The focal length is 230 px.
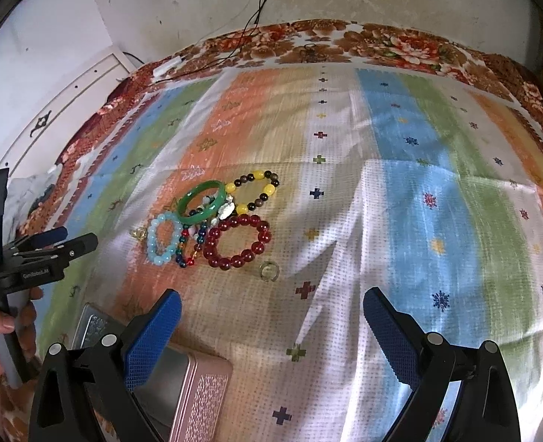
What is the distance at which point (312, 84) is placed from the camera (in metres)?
0.432

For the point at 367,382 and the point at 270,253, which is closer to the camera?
the point at 367,382

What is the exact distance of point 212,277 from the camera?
0.227 m

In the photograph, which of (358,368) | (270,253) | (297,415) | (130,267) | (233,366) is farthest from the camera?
(130,267)

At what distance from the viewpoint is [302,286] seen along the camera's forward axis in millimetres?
202

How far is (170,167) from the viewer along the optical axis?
1.168 feet

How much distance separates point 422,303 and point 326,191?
161 mm

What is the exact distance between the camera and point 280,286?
20.8 cm

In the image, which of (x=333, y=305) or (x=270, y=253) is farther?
(x=270, y=253)

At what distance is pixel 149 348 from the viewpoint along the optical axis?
2.84 inches

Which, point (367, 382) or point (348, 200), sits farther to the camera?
point (348, 200)

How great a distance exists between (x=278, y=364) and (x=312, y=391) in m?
0.037

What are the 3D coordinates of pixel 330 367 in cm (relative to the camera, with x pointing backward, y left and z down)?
(-14.9, -4.6, 11.5)

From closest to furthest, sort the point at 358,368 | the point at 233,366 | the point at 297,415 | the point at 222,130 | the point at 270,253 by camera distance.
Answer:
the point at 297,415 < the point at 358,368 < the point at 233,366 < the point at 270,253 < the point at 222,130

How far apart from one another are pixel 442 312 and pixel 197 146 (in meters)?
0.421

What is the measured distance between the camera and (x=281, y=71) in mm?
510

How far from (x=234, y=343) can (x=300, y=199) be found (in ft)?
0.555

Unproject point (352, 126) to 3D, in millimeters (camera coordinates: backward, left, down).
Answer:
(-321, -126, -148)

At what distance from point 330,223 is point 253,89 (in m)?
0.397

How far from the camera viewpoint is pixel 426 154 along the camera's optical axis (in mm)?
261

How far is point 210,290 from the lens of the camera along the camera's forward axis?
21.9 centimetres

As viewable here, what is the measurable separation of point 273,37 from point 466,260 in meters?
0.906

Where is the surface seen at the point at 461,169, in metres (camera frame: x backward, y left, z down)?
(-0.238, -0.271, -0.077)
